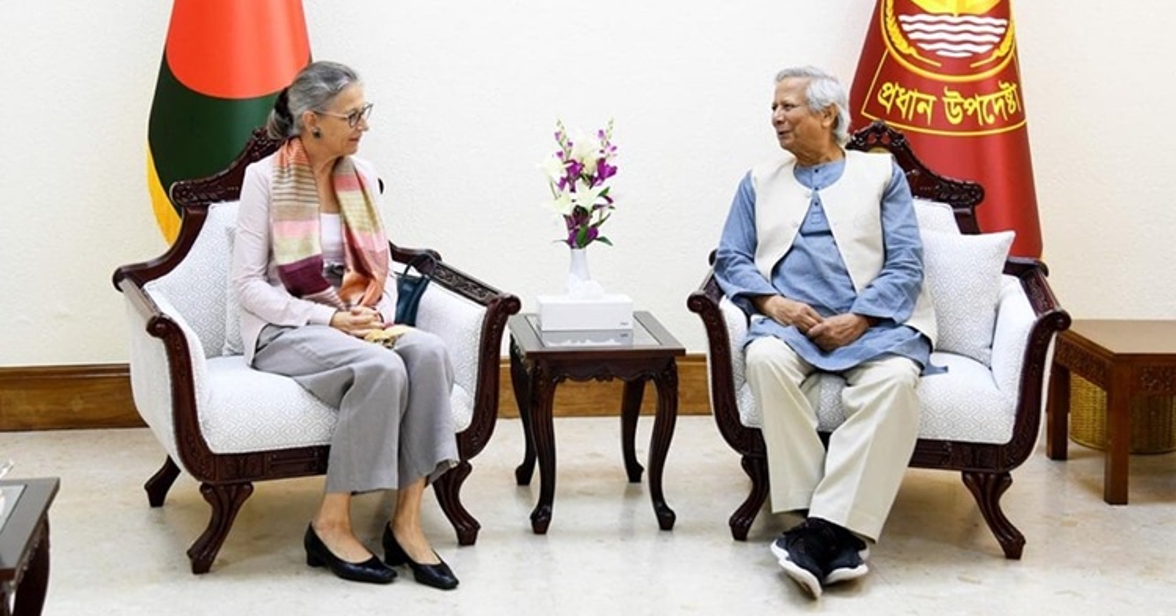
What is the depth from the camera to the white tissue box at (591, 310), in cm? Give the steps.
Edges: (537, 313), (633, 311)
Physical size across the view: about 25.0 cm
Size in the image = sqrt((633 - 537)^2 + (313 - 311)^2) = 96 px
Focal length: about 1490 px
Distance from the camera = focal length * physical size / size in the image = 1490 * 25.0 / 96 = 388.0 cm
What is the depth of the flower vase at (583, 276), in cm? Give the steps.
Edges: (572, 248), (593, 297)
Physical size across the view: about 14.2 cm
Size in the image = sqrt((593 - 572)^2 + (297 - 248)^2) = 53 px
Distance from the camera = focal length * physical size / size in the image = 1490 * 14.2 / 53 = 399.2 cm
